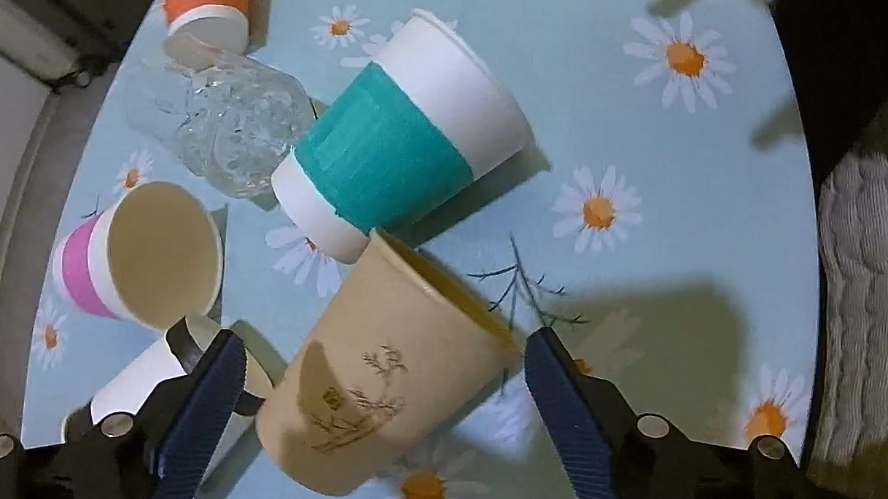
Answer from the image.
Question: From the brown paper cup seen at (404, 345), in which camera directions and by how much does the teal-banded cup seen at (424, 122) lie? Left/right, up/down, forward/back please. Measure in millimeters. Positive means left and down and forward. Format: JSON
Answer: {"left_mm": -8, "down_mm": -71, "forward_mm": 24}

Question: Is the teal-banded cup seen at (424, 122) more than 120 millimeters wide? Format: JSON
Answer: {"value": false}

